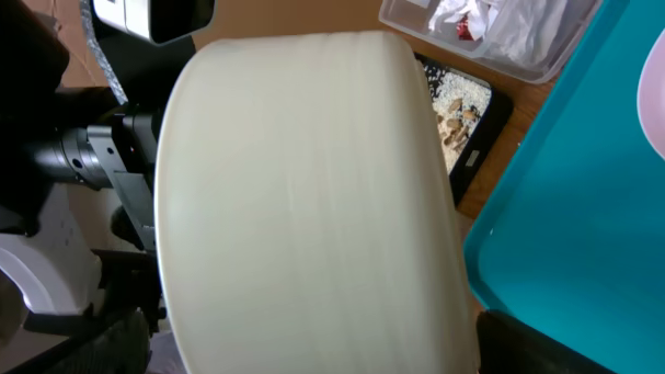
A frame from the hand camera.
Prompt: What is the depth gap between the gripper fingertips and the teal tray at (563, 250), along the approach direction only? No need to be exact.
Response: roughly 9 inches

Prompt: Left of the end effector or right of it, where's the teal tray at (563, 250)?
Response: right

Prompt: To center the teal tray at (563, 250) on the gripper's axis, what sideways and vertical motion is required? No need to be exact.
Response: right by 10 inches; down by 5 inches

